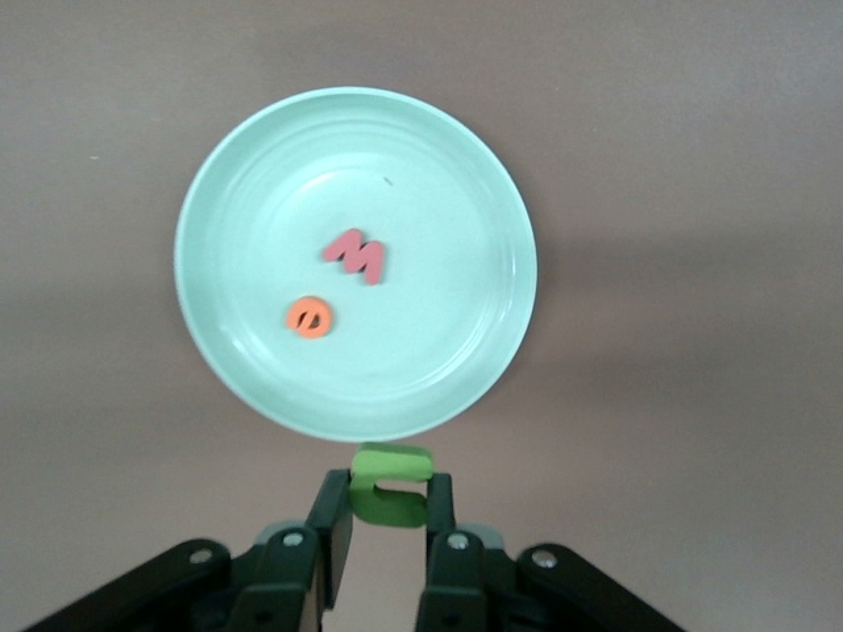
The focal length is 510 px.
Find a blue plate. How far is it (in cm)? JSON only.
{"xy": [326, 163], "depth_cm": 28.3}
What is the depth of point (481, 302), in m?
0.302
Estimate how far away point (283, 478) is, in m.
0.345
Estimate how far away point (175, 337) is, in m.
0.317
